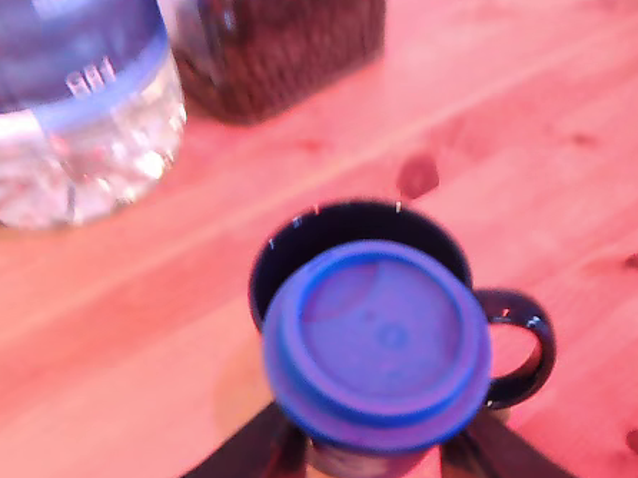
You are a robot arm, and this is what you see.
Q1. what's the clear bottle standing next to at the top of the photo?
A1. a dark brown container

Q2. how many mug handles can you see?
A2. just one

Q3. Is it more than 0.052 meters from the camera to the round bright-blue coffee capsule at pixel column 376, row 342? Write 1 for yes and 0 for no.
A3. 1

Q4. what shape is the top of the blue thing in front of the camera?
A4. it's round, with a raised rim around a flat middle.

